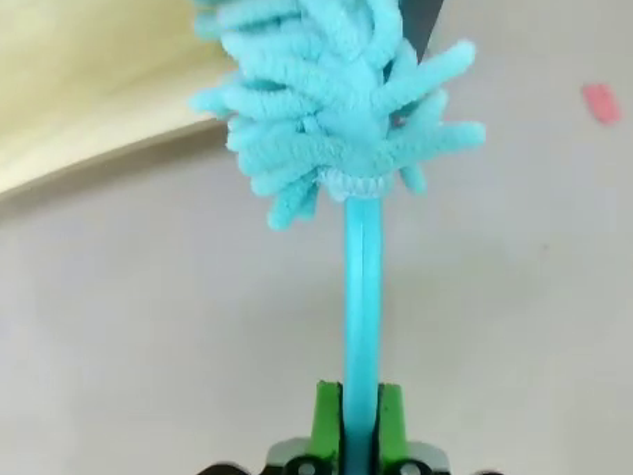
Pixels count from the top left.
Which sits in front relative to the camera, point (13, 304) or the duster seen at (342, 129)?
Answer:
duster seen at (342, 129)
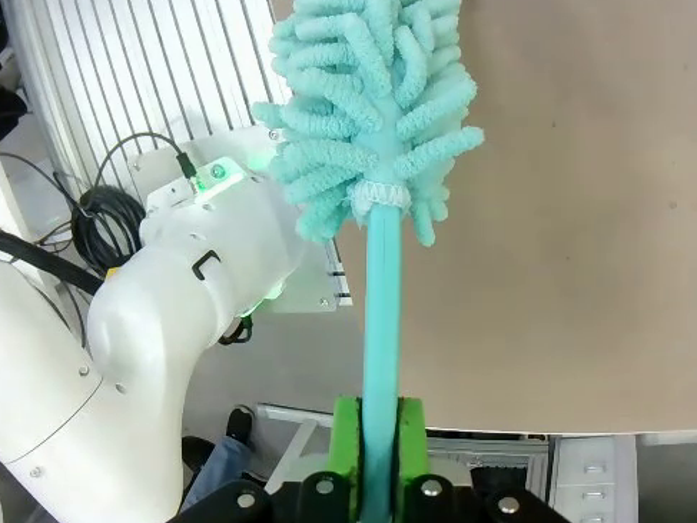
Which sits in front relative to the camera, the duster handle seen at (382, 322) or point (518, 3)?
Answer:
duster handle seen at (382, 322)
